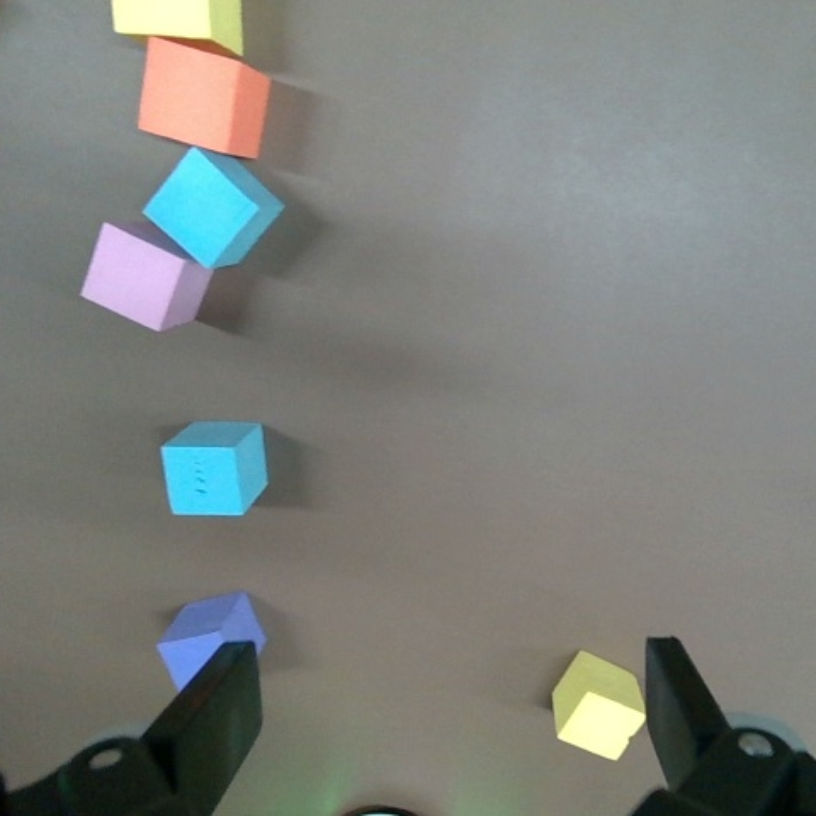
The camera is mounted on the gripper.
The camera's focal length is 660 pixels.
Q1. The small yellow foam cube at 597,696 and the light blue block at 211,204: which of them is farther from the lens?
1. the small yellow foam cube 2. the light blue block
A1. 1

